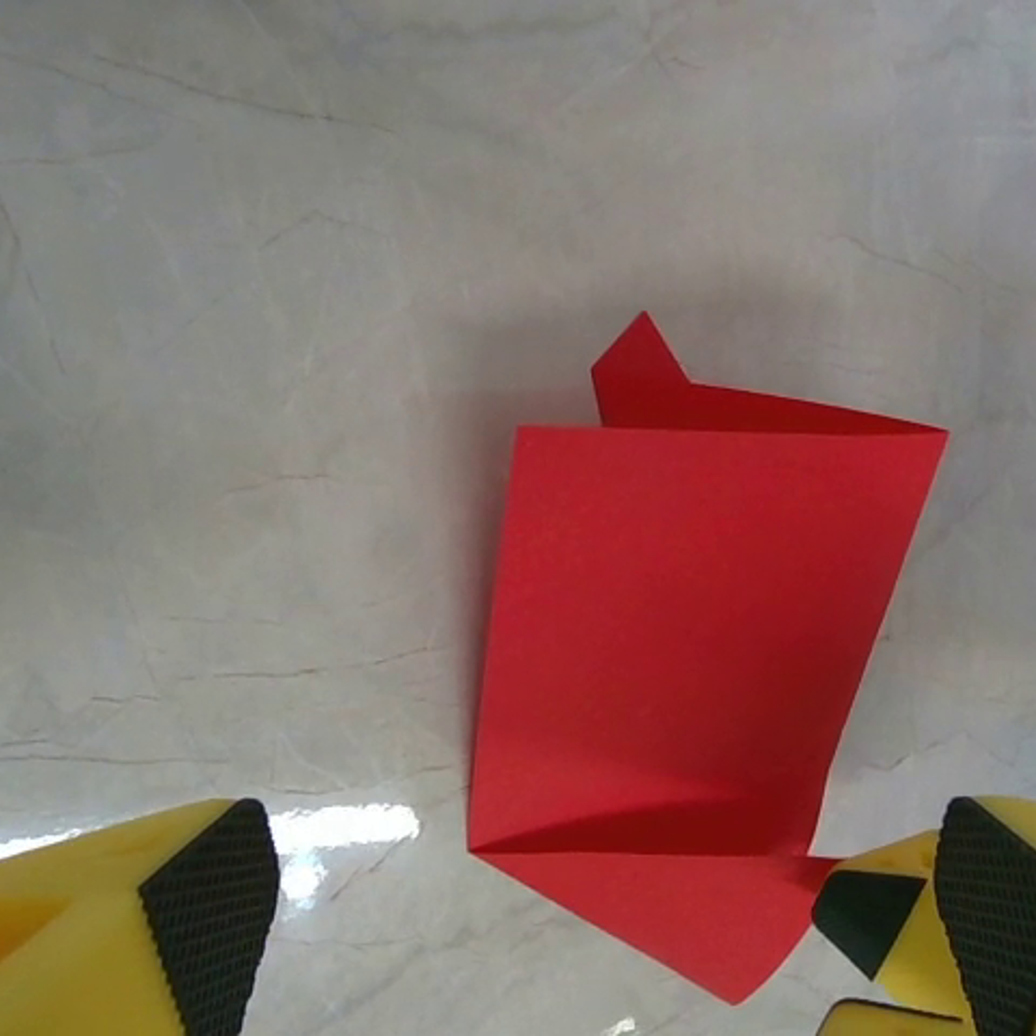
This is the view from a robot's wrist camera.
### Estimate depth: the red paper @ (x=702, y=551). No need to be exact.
17 cm

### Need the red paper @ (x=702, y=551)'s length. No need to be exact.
14 cm

